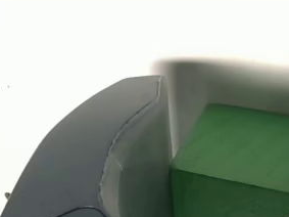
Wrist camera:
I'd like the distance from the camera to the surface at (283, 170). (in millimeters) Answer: 113 millimeters
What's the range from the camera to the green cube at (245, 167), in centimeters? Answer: 11.7 centimeters
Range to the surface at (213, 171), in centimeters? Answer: 11.7 centimeters
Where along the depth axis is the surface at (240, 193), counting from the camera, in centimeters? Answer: 11.4 centimeters
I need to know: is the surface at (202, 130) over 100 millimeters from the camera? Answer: Yes
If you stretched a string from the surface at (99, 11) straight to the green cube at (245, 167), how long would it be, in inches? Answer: 3.2 inches
